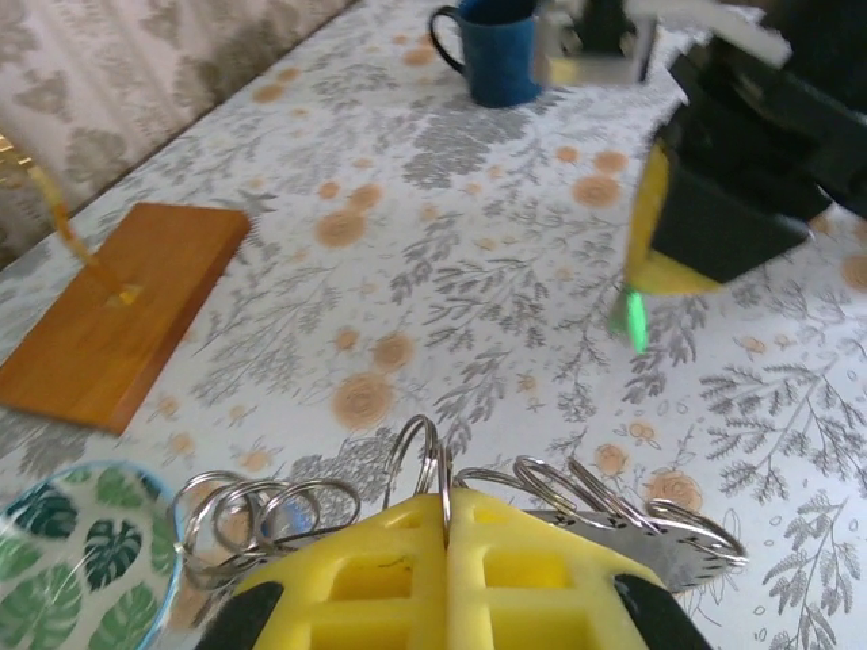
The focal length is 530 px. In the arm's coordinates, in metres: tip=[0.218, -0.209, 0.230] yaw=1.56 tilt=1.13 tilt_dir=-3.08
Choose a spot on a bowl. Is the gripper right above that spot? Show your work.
Bowl: at (68, 576)
Where the gripper would land: below the picture
Error right in the picture ≈ -0.247 m
Error up in the picture ≈ 0.042 m
Picture right, in the arm's axes = (cos(yaw), sin(yaw)) = (cos(1.56), sin(1.56)) = (0.011, 1.000)
Picture up, in the arm's axes = (-sin(yaw), cos(yaw)) = (-1.000, 0.011)
Move = error right · picture right + error up · picture up = -0.247 · (0.011, 1.000) + 0.042 · (-1.000, 0.011) = (-0.045, -0.247) m
Goal = tip + move = (0.218, -0.209) + (-0.045, -0.247) = (0.173, -0.456) m
Distance to move = √((-0.045)² + (-0.247)²) = 0.251 m
Lined up (within 0.02 m)? 0.251 ≥ 0.02, so no
